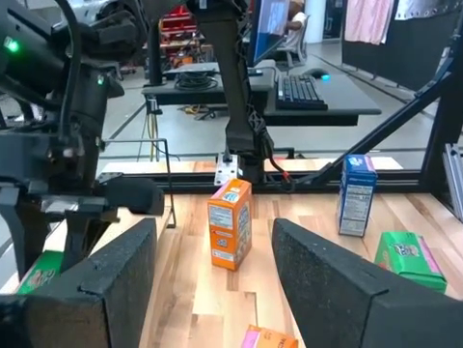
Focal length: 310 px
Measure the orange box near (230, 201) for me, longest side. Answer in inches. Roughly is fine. 5 inches
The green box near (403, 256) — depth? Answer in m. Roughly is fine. 0.32 meters
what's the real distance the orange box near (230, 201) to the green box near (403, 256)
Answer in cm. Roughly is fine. 21 centimeters
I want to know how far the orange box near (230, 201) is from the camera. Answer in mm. 442 millimeters
